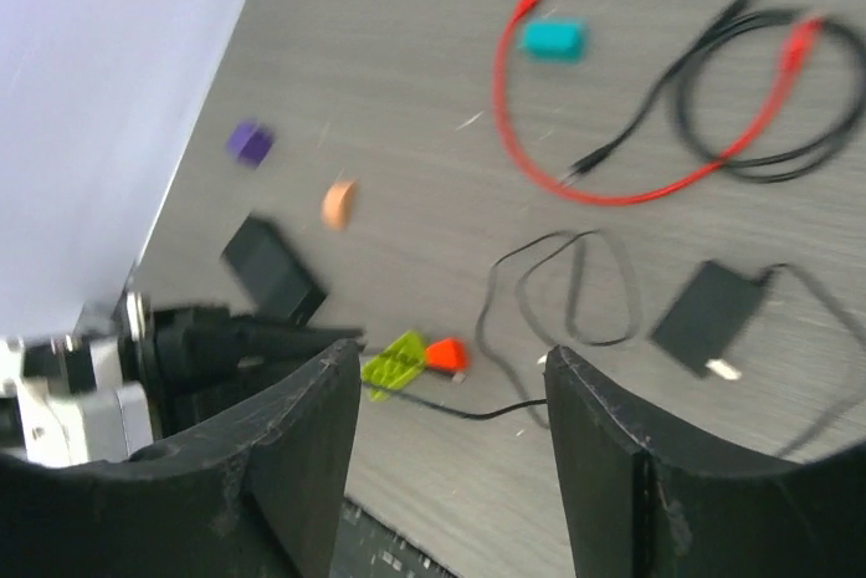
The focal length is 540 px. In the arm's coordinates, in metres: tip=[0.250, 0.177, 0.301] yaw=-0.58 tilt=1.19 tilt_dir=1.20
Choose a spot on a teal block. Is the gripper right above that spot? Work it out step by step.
Teal block: pixel (554, 36)
Going straight down, the gripper lands at: (634, 401)
Offset right in the picture: about -0.034 m
Offset up in the picture: about 0.308 m
Picture right, in the arm's axes = (cos(yaw), sin(yaw)) = (cos(-0.58), sin(-0.58)) = (0.836, -0.548)
Picture up, in the arm's axes = (-sin(yaw), cos(yaw)) = (0.548, 0.836)
Move = offset right * picture right + offset up * picture up = -0.034 * (0.836, -0.548) + 0.308 * (0.548, 0.836) = (0.140, 0.276) m
New position = tip + move = (0.250, 0.177) + (0.140, 0.276) = (0.390, 0.453) m
Distance to move = sqrt(0.140^2 + 0.276^2) = 0.309 m
Lined up (within 0.02 m)? 0.309 >= 0.02, so no
